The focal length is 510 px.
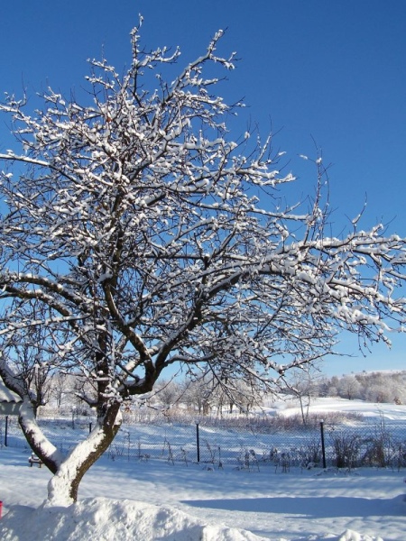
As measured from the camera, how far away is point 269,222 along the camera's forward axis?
5332 mm

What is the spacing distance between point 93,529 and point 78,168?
344cm

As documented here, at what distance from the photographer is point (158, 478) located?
13.0 meters

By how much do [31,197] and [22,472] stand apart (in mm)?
10588

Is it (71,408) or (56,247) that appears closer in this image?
(56,247)

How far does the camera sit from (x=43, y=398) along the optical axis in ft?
23.0

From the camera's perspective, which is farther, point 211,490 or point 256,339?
point 211,490

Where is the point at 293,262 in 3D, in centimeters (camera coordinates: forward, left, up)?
(428, -77, 6)

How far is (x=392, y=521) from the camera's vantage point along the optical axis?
7.68 meters

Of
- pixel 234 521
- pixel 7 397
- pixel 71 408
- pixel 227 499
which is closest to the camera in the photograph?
pixel 7 397

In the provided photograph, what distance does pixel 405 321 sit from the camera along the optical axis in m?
4.40

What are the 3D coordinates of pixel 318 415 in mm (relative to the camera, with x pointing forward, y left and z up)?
(38750, -8793, -11069)

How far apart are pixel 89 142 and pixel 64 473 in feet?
11.6

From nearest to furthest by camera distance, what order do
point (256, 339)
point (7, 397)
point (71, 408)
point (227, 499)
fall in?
point (256, 339) → point (7, 397) → point (227, 499) → point (71, 408)

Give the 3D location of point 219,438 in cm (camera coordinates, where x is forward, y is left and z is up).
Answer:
(2419, -80, -803)

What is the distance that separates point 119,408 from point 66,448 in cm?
1483

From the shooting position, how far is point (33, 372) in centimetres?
618

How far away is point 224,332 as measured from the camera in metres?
5.27

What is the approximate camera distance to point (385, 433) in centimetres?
1655

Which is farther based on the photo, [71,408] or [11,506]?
[71,408]

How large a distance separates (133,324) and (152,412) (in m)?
33.4

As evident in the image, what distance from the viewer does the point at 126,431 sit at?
79.5 feet

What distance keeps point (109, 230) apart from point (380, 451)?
11.5 metres
